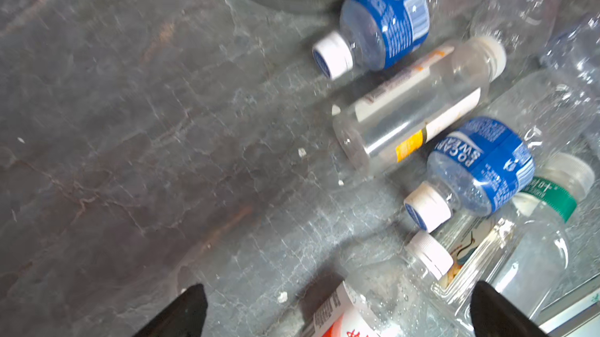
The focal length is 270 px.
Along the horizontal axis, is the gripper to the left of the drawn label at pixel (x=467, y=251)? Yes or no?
yes
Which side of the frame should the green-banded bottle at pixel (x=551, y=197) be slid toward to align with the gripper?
left
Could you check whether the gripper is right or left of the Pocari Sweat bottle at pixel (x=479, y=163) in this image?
left
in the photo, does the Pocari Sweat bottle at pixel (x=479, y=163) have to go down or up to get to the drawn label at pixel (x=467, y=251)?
down
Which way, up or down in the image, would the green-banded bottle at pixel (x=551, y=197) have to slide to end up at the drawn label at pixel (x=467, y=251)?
down
